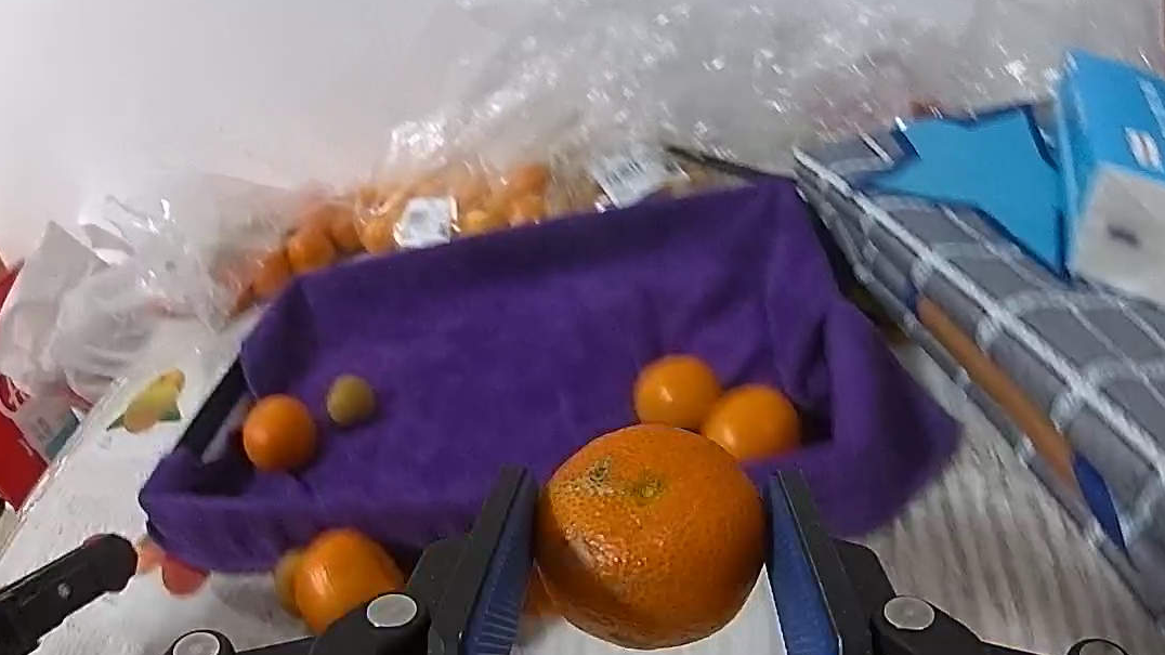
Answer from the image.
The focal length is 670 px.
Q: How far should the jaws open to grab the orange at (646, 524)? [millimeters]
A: about 39 millimeters
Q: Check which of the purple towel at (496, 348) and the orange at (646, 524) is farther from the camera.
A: the purple towel
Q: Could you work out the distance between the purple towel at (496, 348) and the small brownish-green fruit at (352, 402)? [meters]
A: about 0.082 meters
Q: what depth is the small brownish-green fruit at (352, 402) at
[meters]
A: about 0.309 meters
